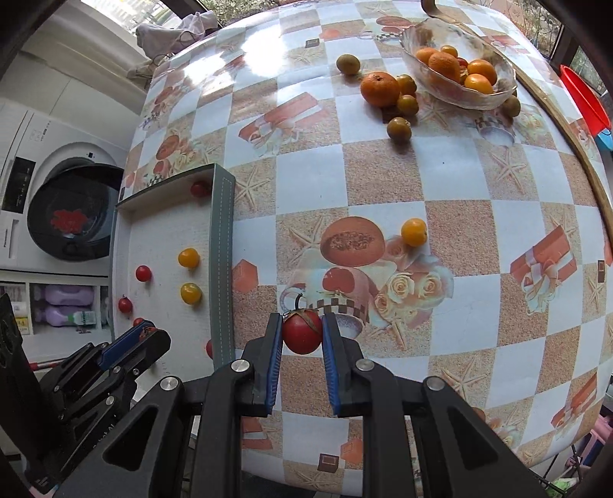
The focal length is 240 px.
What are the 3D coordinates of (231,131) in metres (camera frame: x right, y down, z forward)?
(-0.082, -0.155, 0.241)

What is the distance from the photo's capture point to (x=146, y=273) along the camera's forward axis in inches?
9.82

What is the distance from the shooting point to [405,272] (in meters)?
0.173

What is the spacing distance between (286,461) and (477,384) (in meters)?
0.204

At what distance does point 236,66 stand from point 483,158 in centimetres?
35.0

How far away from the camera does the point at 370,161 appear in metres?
0.188

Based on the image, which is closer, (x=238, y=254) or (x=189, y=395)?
(x=189, y=395)

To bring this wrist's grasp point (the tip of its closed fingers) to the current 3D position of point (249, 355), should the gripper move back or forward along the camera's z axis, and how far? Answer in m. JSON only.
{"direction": "back", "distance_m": 0.038}

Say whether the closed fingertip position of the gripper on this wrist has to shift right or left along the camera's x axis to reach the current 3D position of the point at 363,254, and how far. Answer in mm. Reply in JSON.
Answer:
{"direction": "right", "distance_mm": 50}

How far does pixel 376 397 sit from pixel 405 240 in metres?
0.129

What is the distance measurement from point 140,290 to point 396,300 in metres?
0.310

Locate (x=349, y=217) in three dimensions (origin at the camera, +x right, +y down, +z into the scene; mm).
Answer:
(41, -37, 191)

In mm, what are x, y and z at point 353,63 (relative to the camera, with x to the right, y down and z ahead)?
(57, -211, 180)

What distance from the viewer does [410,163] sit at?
0.578ft

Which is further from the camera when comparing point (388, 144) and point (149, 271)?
point (149, 271)

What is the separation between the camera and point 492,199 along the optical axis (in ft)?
0.489

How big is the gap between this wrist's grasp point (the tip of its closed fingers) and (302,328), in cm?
1.8

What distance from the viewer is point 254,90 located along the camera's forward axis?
238 mm

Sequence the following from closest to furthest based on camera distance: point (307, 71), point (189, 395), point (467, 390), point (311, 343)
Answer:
point (189, 395)
point (311, 343)
point (467, 390)
point (307, 71)

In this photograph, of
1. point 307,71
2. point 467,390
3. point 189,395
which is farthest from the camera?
point 307,71

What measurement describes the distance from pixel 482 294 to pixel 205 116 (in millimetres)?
379

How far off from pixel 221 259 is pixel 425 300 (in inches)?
7.00

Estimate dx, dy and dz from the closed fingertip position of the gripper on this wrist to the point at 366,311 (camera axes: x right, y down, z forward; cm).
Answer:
(5.2, 0.3, 5.1)

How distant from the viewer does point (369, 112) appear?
190 mm

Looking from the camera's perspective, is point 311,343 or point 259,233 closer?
point 311,343

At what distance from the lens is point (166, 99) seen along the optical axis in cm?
31.1

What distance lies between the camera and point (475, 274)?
5.99 inches
